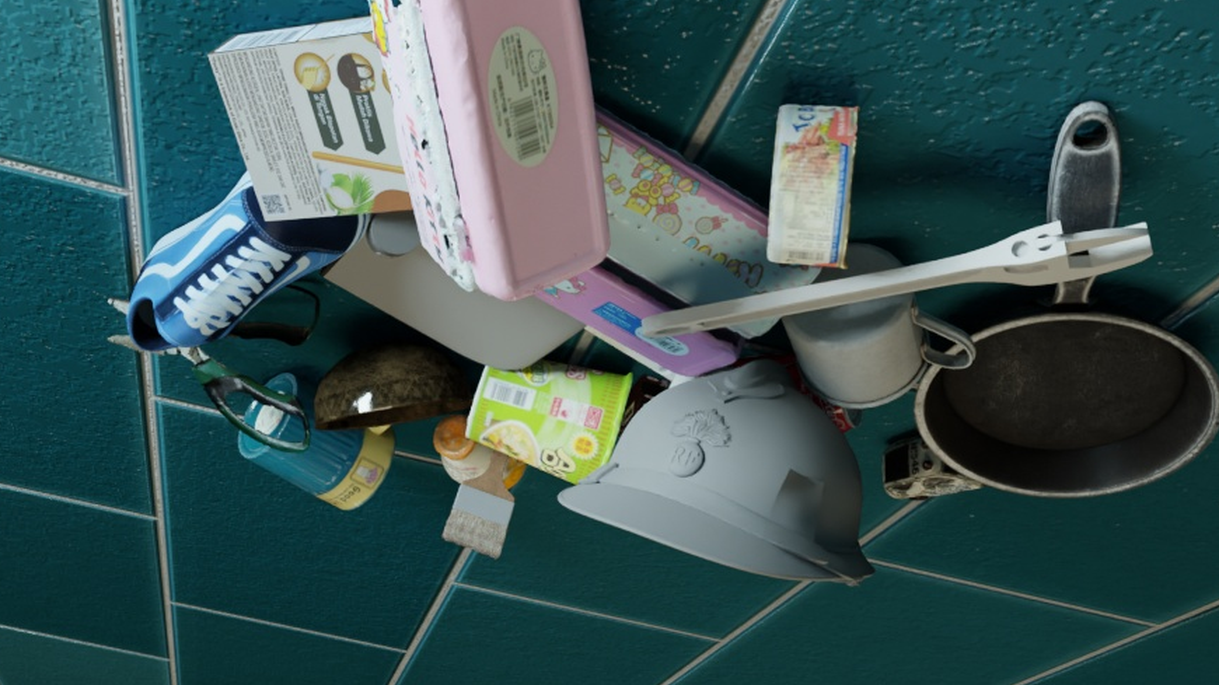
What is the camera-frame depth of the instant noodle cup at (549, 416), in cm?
97.0
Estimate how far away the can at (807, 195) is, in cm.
68.5
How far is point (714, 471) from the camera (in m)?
0.747
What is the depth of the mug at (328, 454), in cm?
107.7
